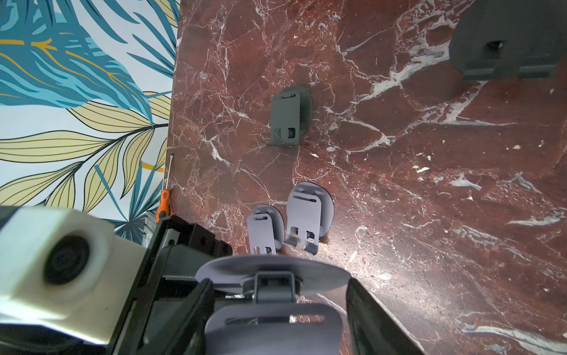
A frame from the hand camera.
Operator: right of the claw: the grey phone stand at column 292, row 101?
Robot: Yes.
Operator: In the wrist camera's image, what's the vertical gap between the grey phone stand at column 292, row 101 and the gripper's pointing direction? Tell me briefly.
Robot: Roughly 4.3 centimetres up.
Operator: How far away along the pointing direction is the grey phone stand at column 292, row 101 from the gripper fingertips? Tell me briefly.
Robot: 27.1 centimetres or so.
